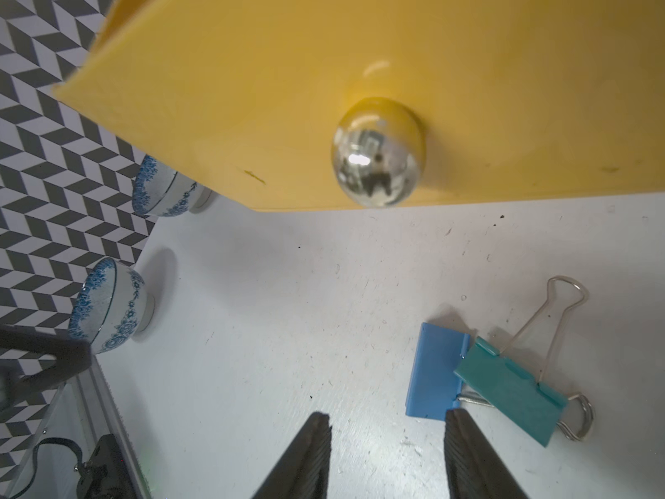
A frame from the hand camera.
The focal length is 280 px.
depth at point <579, 305>: 134 mm
depth at point <545, 240>: 152 mm
depth at point <377, 356>: 190 mm
depth at point <655, 391>: 110 mm
depth at point <285, 293>: 257 mm
